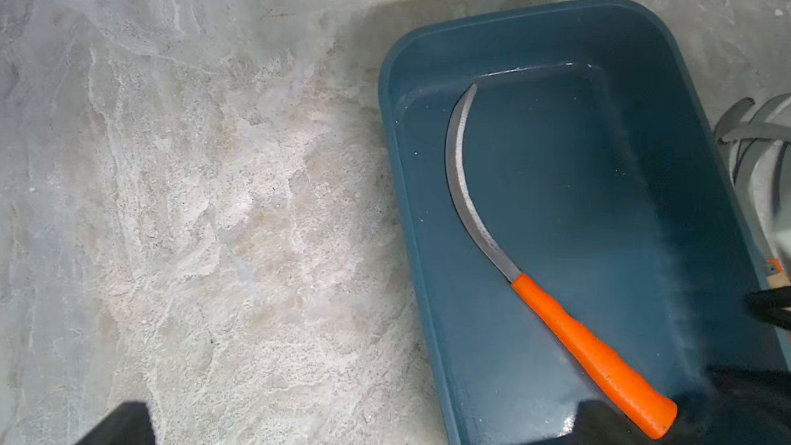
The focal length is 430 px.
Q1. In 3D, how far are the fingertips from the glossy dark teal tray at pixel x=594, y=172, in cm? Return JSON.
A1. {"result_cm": 35.6}

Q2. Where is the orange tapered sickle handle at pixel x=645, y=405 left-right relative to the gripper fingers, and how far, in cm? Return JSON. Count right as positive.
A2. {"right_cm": 21.5}

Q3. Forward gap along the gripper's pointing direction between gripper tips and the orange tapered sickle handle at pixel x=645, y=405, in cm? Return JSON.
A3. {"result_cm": 15.1}

